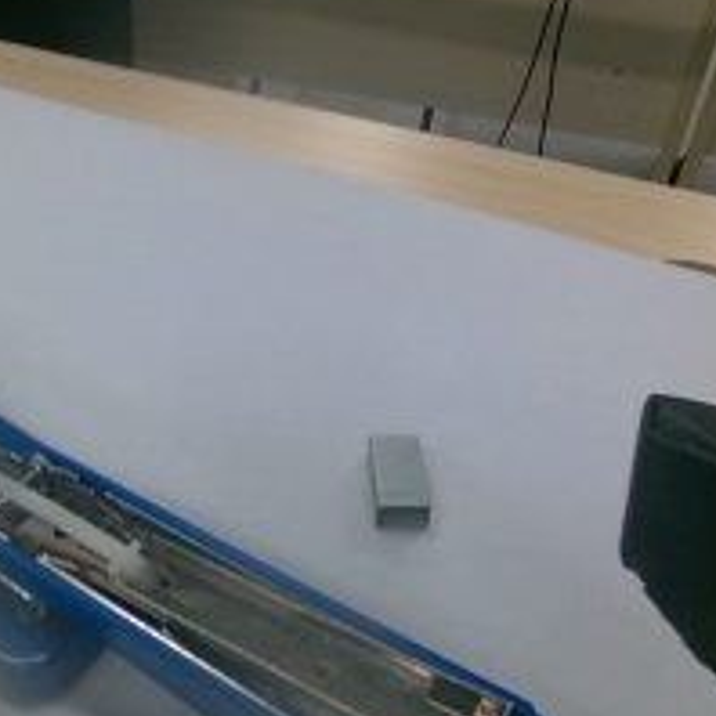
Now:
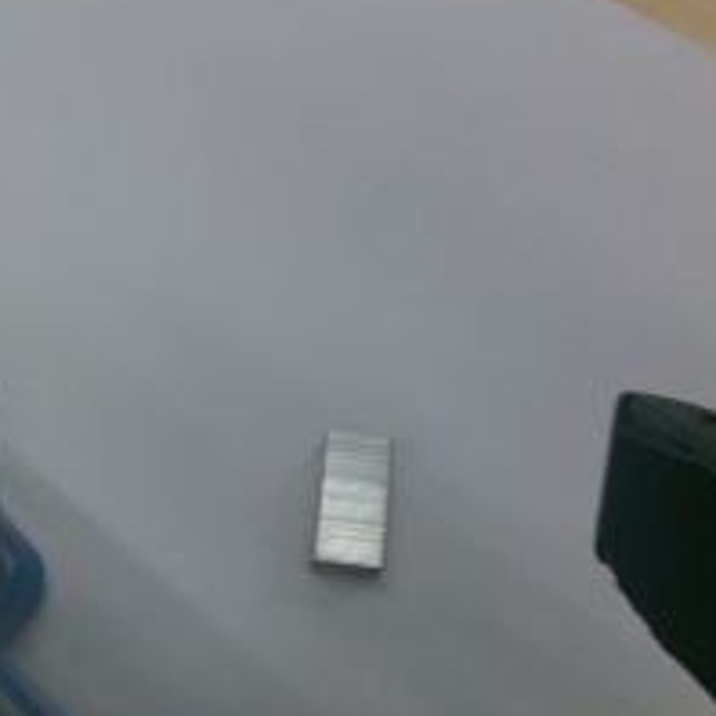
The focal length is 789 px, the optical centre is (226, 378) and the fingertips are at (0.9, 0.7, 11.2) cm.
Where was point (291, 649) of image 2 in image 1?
[372, 575]
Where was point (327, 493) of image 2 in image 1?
[377, 468]
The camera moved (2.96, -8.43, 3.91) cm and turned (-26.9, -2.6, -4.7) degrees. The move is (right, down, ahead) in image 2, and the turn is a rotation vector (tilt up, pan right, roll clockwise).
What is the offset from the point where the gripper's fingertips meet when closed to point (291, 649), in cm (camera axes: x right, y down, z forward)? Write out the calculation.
Match in image 1: (372, 575)
Lens distortion: small
With the camera's turn undone = (372, 575) rotated by (26.9, 2.6, 4.7) degrees = (407, 211)
Shift in y = 211 - 649 = -438 px
Pixels from centre = 211 - 378 = -167 px
Depth = (focal length * move down - pixels from centre * move ahead) / shift = (789 * (-8.43) - (-167) * 3.91) / (-438) = (-6651.27 - (-652.97)) / (-438) = -5998.3 / (-438) = 13.7 cm
Right of the camera = (x - centre x) * depth / focal length = (291 - 226) * 13.7 / 789 = 1.1 cm
Down from the camera = (y - centre y) * depth / focal length = (649 - 378) * 13.7 / 789 = 4.7 cm
From the fingertips = (right, down, depth) - fingertips = (1.1, 4.7, 13.7) - (0.9, 0.7, 11.2) = (0.2, 4.0, 2.5) cm
Would the fingertips close on that exact spot? no
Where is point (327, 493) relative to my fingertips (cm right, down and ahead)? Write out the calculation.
Match in image 1: (377, 468)
Lens distortion: small
With the camera's turn undone = (377, 468) rotated by (26.9, 2.6, 4.7) degrees = (432, 99)
Shift in y = 99 - 493 = -394 px
Pixels from centre = 99 - 378 = -279 px
Depth = (focal length * move down - pixels from centre * move ahead) / shift = (789 * (-8.43) - (-279) * 3.91) / (-394) = (-6651.27 - (-1090.89)) / (-394) = -5560.38 / (-394) = 14.1 cm
Right of the camera = (x - centre x) * depth / focal length = (327 - 226) * 14.1 / 789 = 1.8 cm
Down from the camera = (y - centre y) * depth / focal length = (493 - 378) * 14.1 / 789 = 2.1 cm
From the fingertips = (right, down, depth) - fingertips = (1.8, 2.1, 14.1) - (0.9, 0.7, 11.2) = (0.9, 1.4, 2.9) cm
Would the fingertips close on that exact spot? no
